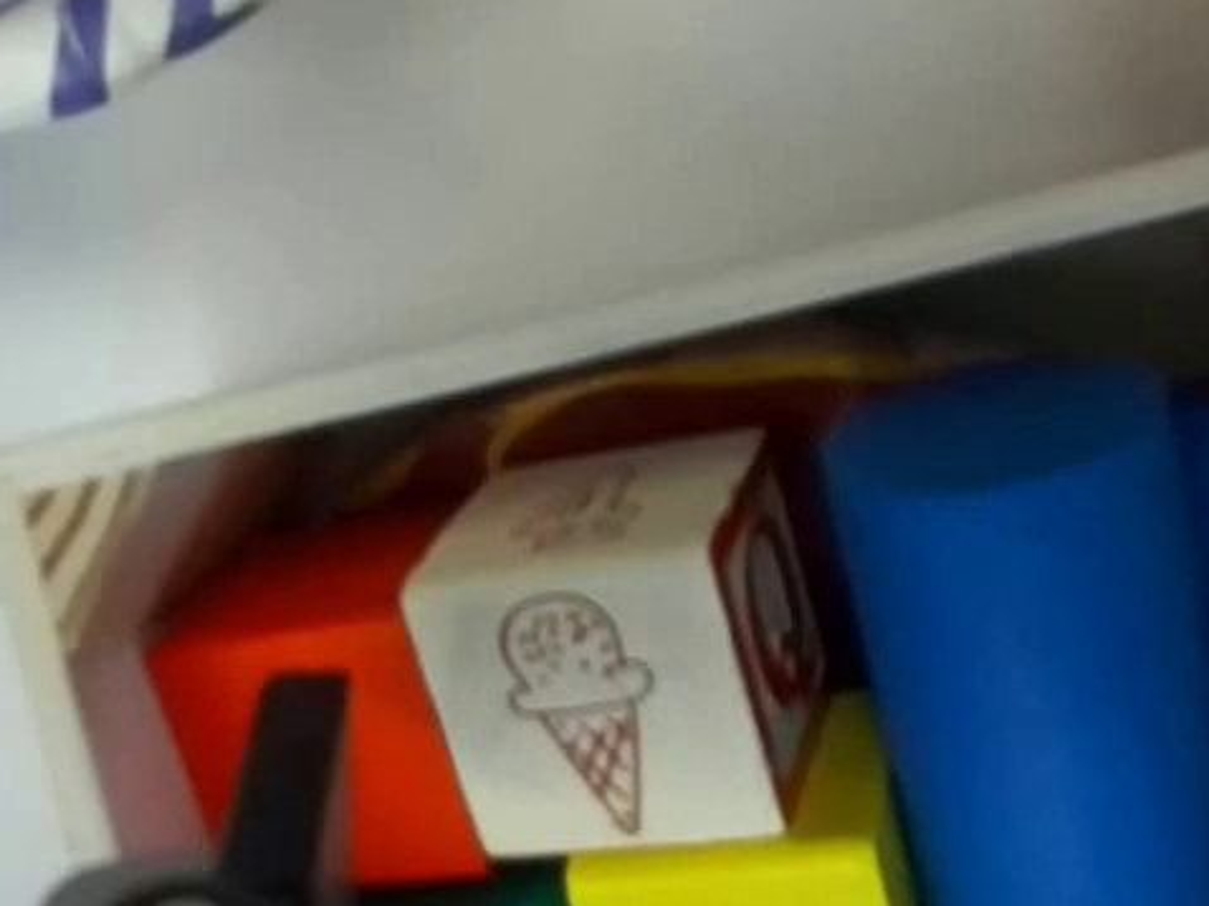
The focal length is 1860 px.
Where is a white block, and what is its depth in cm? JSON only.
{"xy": [615, 631], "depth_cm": 16.6}
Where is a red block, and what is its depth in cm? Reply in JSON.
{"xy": [289, 611], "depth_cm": 18.0}
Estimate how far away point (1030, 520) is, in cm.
15.5
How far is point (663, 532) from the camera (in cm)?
16.8
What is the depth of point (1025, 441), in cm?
16.1
